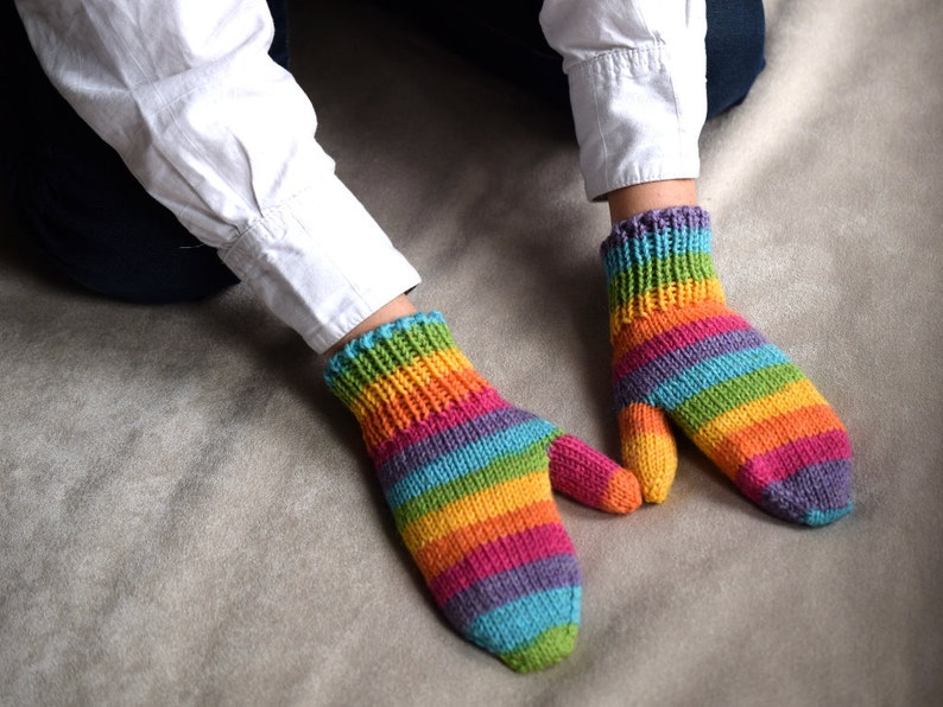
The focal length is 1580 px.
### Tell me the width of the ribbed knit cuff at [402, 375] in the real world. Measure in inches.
approximately 3.0 inches

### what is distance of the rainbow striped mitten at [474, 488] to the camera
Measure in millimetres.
approximately 872 millimetres

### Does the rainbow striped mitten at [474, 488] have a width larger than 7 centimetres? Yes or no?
yes

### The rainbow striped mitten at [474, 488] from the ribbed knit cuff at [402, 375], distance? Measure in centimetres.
approximately 7.9 centimetres

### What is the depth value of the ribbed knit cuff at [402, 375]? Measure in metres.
approximately 0.900 metres

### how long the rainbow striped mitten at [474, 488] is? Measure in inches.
approximately 8.1 inches

